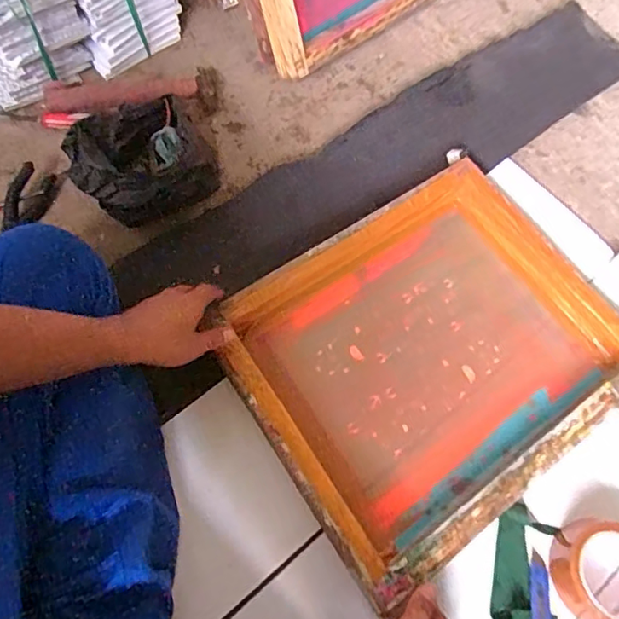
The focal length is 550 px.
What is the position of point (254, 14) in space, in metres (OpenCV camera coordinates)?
(-0.088, -0.469, 0.812)

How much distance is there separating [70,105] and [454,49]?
2.145 ft

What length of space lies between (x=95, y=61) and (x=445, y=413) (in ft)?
2.396

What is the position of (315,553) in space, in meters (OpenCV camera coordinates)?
(0.002, 0.256, 0.631)

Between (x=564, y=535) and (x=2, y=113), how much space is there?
0.923m

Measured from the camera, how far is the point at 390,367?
719 millimetres

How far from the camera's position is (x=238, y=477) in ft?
2.141

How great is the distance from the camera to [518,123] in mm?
886

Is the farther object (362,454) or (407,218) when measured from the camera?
(407,218)

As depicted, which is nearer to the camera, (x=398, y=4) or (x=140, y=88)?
(x=140, y=88)

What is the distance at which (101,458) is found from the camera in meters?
0.556

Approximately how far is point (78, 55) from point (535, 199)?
74.1cm

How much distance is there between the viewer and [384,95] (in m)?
0.878

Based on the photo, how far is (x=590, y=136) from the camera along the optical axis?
89.7cm

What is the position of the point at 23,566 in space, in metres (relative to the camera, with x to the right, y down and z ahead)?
(-0.252, 0.221, 0.494)

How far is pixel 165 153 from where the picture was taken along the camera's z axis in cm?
73.0

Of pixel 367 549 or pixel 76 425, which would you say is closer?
pixel 76 425

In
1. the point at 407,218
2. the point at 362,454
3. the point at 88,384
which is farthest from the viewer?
the point at 407,218

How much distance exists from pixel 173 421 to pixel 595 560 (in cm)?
49.1

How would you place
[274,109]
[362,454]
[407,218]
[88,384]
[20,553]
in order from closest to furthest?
[20,553] → [88,384] → [362,454] → [407,218] → [274,109]

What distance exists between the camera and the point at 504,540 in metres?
0.663

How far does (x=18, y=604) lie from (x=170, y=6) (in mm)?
817

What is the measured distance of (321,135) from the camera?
2.801 ft
